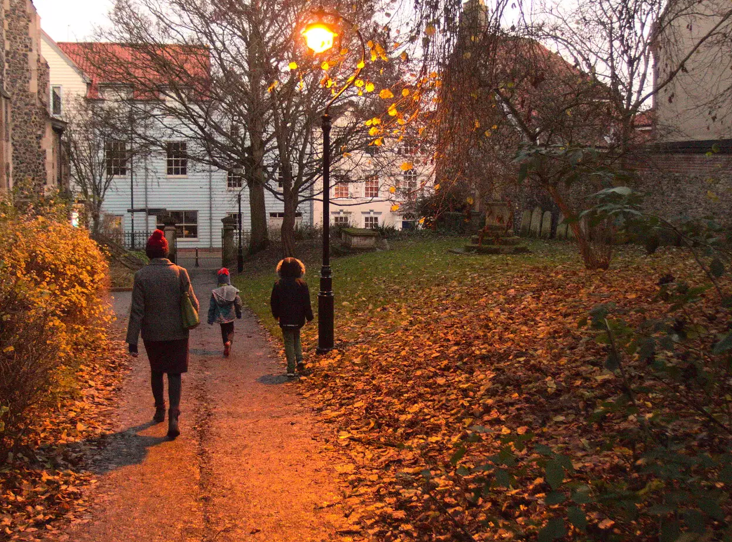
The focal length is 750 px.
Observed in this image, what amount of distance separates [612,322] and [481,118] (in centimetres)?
477

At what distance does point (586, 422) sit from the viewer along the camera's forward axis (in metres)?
6.14

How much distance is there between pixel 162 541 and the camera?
16.2 ft

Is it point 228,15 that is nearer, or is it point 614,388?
point 614,388

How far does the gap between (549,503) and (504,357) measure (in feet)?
19.7

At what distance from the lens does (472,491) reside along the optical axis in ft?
11.3

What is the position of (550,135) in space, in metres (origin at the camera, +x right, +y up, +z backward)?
(3.29, 2.42, -13.34)

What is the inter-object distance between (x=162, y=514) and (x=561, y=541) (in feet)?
9.39

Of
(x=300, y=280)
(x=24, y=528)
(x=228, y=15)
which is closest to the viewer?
(x=24, y=528)

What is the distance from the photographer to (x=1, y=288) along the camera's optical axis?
617cm

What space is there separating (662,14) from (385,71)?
863cm

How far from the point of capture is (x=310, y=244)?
33319 millimetres

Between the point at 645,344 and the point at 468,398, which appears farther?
the point at 468,398

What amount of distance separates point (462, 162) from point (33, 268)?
5.36 metres

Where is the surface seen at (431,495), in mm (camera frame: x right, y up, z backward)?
(345, -1176, -3924)

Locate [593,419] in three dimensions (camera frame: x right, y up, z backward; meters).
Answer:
(1.04, -0.68, -3.44)

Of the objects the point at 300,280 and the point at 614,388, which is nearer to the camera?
the point at 614,388

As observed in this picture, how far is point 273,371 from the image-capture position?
10.8 m

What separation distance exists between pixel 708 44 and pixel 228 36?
17189 millimetres

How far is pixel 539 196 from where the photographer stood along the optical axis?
30314 mm

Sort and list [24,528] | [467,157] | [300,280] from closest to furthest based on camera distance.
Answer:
[24,528]
[467,157]
[300,280]

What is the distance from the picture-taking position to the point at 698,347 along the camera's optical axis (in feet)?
20.0

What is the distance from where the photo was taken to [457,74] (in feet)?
22.6
